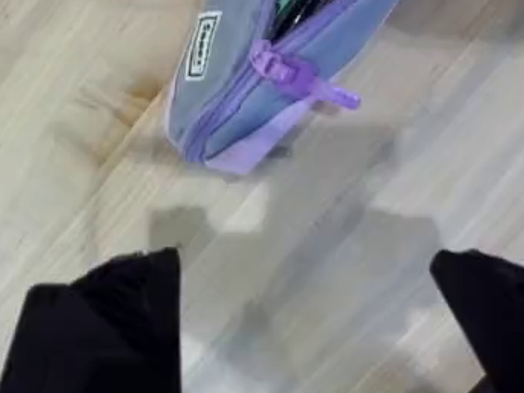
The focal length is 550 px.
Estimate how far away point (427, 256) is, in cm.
36.8
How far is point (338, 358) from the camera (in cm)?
37.9
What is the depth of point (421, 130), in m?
0.362
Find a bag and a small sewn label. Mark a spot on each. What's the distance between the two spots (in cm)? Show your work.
Bag: pixel (252, 79), depth ≈ 28.5 cm
Small sewn label: pixel (201, 47), depth ≈ 31.9 cm
Difference in the image plane ≈ 3.7 cm
Depth difference = 31.9 - 28.5 = 3.4 cm
Straight-line distance = √(difference in the image plane² + depth difference²) = √(3.7² + 3.4²) = 5.0 cm
